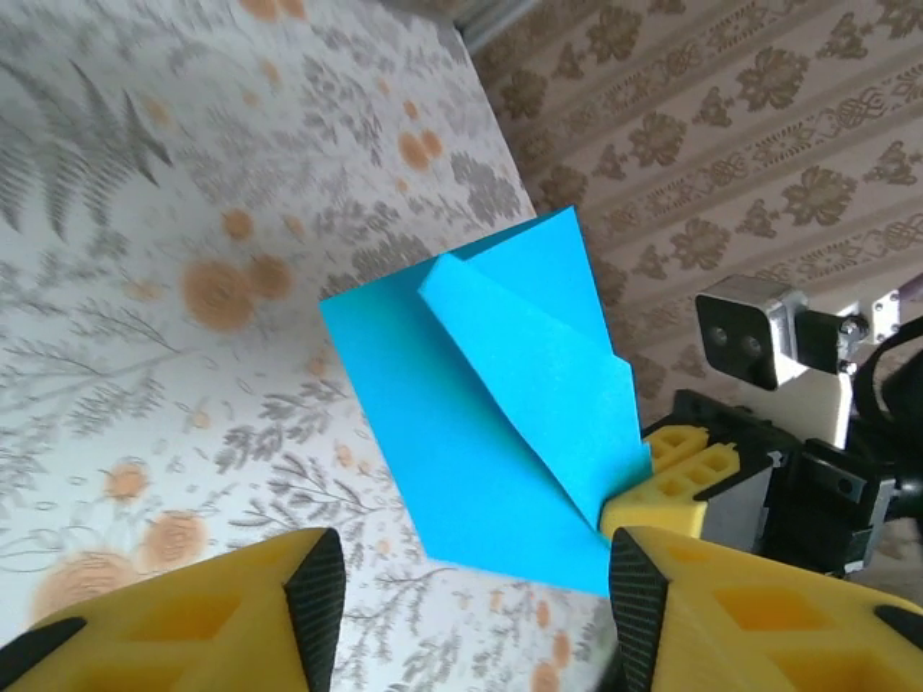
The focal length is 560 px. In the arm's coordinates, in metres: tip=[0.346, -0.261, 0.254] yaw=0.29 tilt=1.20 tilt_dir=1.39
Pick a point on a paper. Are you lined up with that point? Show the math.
Paper: at (505, 469)
Going straight down, the gripper lands at: (32, 624)
Offset right in the image ≈ 0.078 m
Offset up in the image ≈ 0.044 m
Image right, in the arm's axes = (cos(yaw), sin(yaw)) = (cos(0.29), sin(0.29)) = (0.958, 0.286)
Image up, in the arm's axes = (-sin(yaw), cos(yaw)) = (-0.286, 0.958)
Move = offset right × image right + offset up × image up = 0.078 × (0.958, 0.286) + 0.044 × (-0.286, 0.958) = (0.062, 0.064) m
Goal = tip + move = (0.346, -0.261) + (0.062, 0.064) = (0.408, -0.197) m
Distance to move = √(0.062² + 0.064²) = 0.089 m
Lined up (within 0.02 m)? 0.089 ≥ 0.02, so no
